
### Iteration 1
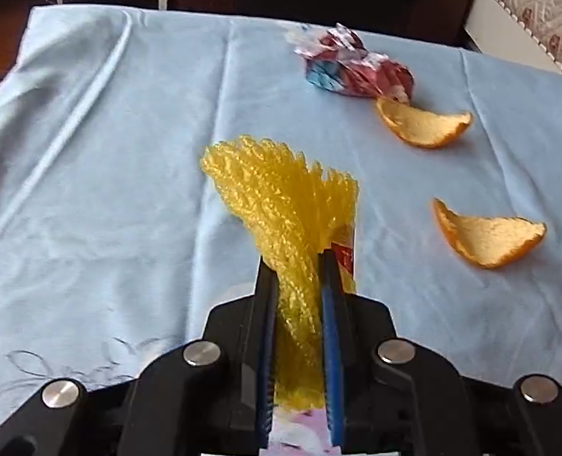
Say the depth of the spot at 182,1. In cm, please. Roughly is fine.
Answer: 123
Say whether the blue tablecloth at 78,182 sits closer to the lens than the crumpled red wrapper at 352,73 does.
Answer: Yes
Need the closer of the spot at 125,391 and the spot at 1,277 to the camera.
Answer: spot at 125,391

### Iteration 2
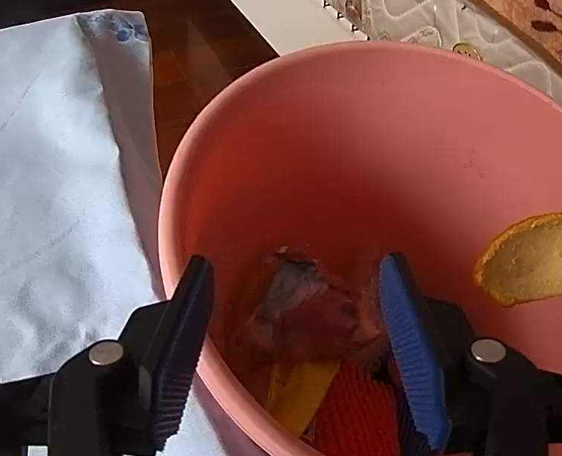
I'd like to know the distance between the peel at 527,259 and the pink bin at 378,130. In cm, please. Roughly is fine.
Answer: 13
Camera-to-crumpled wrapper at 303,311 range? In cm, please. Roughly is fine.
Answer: 29
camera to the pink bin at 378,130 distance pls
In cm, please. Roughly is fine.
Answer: 26
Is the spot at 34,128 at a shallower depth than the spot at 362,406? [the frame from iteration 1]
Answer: No
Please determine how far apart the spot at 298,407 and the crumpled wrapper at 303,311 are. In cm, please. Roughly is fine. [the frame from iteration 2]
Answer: 6
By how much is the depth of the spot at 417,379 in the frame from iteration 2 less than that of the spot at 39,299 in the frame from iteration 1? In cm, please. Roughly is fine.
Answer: 11
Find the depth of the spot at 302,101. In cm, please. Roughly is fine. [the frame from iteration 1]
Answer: 32
